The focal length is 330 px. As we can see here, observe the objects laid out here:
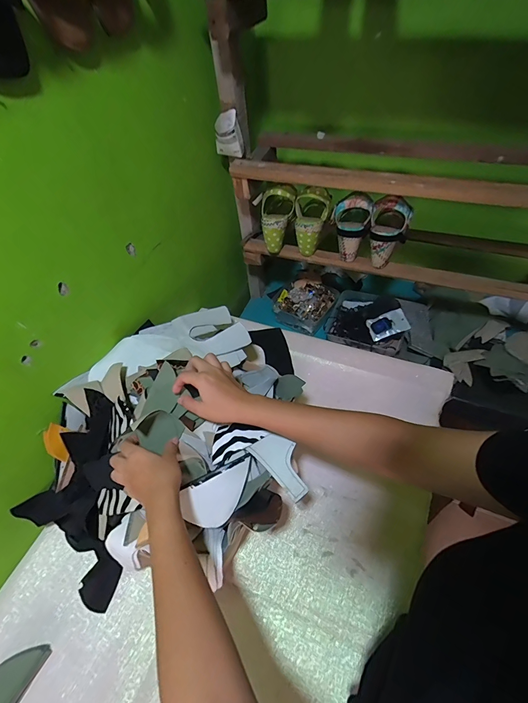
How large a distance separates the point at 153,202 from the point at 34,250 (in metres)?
0.280

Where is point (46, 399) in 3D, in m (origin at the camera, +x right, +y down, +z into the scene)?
(-0.343, 0.075, 0.523)

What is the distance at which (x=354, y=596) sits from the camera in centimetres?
49.6

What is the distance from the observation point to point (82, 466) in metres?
0.540

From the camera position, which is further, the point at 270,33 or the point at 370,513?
the point at 270,33

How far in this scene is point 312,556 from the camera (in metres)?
0.530

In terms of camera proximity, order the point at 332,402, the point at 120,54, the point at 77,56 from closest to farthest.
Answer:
the point at 77,56
the point at 120,54
the point at 332,402

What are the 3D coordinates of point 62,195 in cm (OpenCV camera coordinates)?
(-28.3, -21.9, 46.7)

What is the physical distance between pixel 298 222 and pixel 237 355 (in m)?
0.340

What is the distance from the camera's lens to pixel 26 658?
0.471 meters

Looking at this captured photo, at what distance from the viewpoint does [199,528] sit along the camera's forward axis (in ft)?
1.505

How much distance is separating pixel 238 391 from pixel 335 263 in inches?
18.79

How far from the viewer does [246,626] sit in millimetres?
490

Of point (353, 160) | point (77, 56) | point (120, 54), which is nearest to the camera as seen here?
point (77, 56)

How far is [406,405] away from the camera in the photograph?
0.685m

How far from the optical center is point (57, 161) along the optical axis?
0.450m

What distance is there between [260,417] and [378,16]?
81.2cm

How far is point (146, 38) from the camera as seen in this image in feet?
1.731

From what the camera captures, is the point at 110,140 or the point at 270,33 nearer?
the point at 110,140

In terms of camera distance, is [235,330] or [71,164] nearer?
[71,164]

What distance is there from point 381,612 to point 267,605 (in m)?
0.166

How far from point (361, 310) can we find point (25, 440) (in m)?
0.831

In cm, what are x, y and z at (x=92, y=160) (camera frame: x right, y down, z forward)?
(-26.1, -29.0, 50.4)
